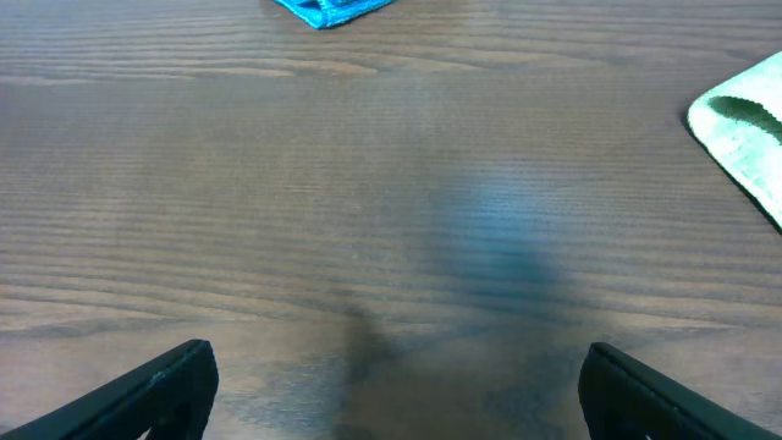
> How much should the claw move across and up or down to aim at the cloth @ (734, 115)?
0.193 meters to the right; 0.028 meters up
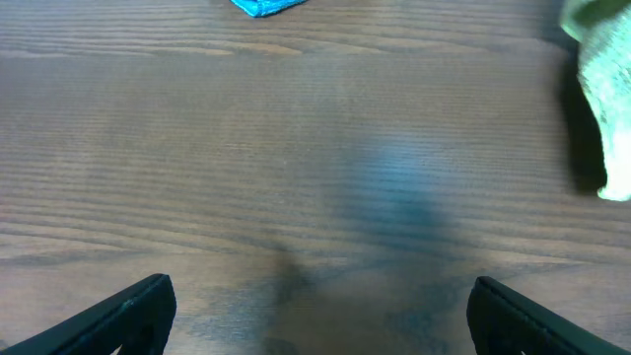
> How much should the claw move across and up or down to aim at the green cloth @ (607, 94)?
0.173 meters to the right; 0.034 meters up
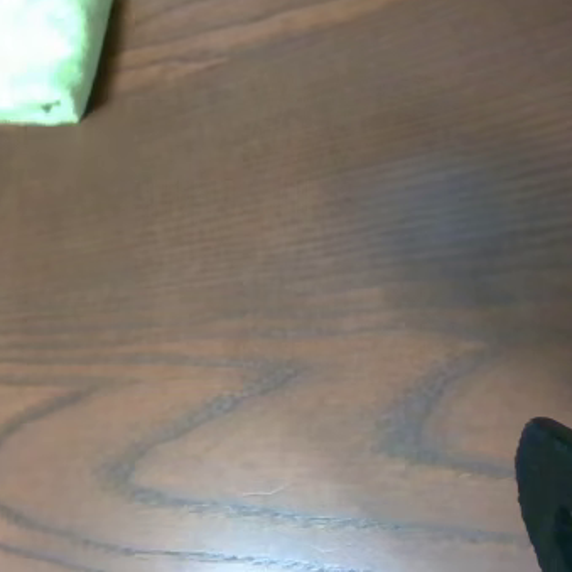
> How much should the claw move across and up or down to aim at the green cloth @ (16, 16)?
0.143 meters to the left; 0.072 meters up
